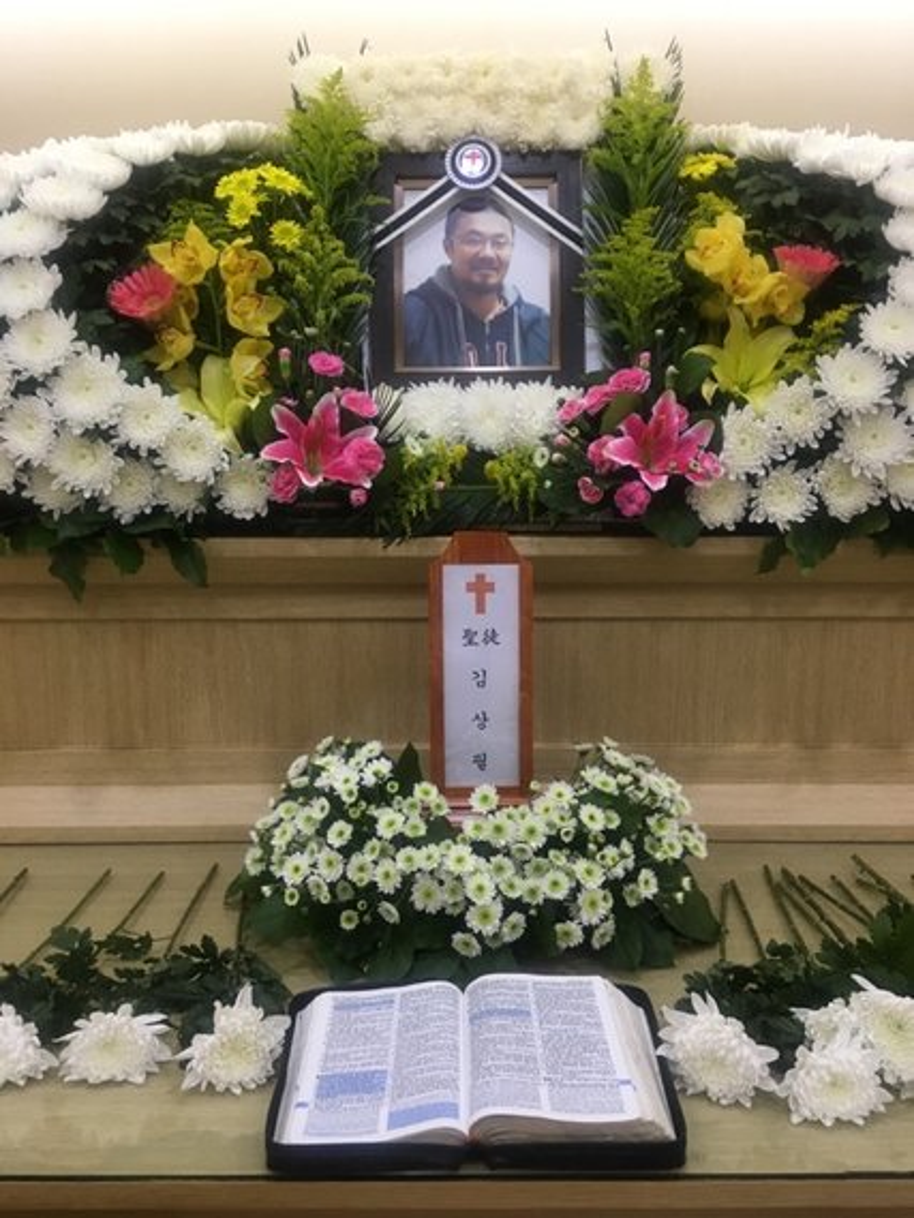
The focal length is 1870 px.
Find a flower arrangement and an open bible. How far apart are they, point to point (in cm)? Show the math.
Flower arrangement: at (474, 868), depth: about 169.4 cm
Open bible: at (474, 1077), depth: about 151.4 cm
Gap across the image: about 14.5 cm
Depth gap = 169.4 - 151.4 = 18.0 cm
Total distance = sqrt(gap across the image^2 + depth gap^2) = sqrt(14.5^2 + 18.0^2) = 23.1 cm
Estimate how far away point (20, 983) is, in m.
1.64
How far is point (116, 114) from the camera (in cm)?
222.5
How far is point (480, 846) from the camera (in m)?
1.72
